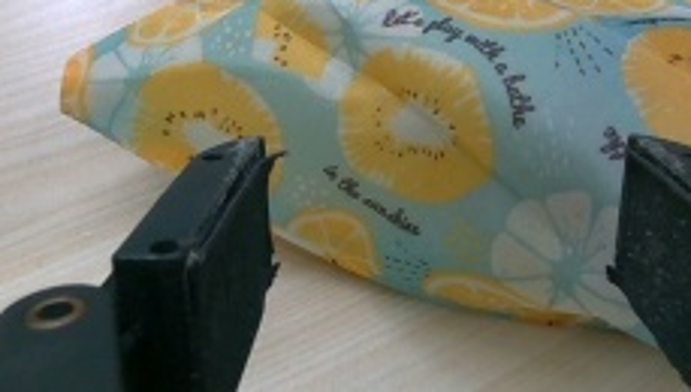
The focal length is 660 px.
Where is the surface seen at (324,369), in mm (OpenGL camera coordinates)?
(-6, -50, -195)

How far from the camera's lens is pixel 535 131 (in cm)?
15.7

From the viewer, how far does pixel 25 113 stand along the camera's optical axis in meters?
0.26

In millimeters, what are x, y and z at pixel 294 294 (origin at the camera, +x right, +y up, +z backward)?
(-16, -30, -210)

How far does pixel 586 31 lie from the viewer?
164 millimetres

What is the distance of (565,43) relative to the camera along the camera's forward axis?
16.3 cm

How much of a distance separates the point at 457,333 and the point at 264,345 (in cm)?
5.8

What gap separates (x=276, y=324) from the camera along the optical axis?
0.668 feet

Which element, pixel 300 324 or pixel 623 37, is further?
pixel 300 324

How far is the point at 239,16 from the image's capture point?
19.0 centimetres

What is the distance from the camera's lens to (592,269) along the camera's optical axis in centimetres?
16.7

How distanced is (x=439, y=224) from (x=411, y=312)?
0.120 feet

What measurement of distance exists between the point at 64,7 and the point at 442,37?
21.0 centimetres

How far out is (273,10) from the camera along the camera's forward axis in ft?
0.61

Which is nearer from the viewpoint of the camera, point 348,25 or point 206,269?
point 206,269

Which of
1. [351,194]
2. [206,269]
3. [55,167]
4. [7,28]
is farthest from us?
[7,28]

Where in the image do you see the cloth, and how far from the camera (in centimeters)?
[541, 61], 16.1 centimeters

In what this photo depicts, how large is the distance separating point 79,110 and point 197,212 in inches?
5.49
